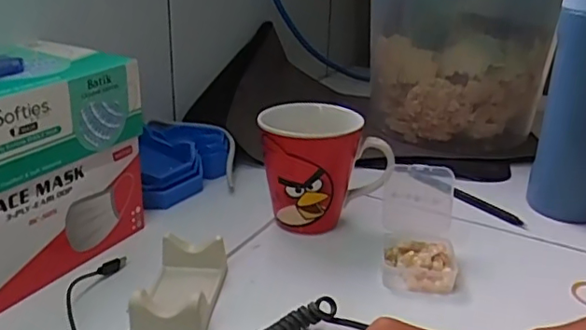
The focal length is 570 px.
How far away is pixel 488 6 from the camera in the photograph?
0.663m

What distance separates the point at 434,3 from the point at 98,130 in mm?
476

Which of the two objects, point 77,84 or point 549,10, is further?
point 549,10

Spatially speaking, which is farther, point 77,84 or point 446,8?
point 446,8

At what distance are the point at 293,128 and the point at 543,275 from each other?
0.237 meters

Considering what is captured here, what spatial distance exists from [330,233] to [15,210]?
251 millimetres

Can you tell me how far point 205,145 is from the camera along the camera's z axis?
571mm

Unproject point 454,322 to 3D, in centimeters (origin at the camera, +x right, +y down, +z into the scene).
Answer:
(11.4, 11.1, 40.1)

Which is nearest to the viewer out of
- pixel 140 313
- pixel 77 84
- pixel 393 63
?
pixel 140 313

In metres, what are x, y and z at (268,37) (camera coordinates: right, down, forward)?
(-0.033, -0.172, 0.768)

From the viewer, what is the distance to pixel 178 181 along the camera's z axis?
1.762 ft

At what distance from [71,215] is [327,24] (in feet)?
2.814

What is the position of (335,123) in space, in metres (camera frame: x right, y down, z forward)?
(0.038, -0.037, 0.509)

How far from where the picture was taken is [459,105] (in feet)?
2.110

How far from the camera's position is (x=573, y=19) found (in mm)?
468

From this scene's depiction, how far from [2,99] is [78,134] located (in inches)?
2.61

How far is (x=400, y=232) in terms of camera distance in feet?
1.515

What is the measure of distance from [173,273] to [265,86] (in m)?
0.395

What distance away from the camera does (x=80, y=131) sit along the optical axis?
0.399m

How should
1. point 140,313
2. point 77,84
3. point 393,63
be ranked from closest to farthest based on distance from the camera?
point 140,313
point 77,84
point 393,63

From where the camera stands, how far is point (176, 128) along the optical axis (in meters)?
0.644

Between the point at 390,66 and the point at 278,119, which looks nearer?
the point at 278,119

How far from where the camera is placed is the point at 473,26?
2.276 ft
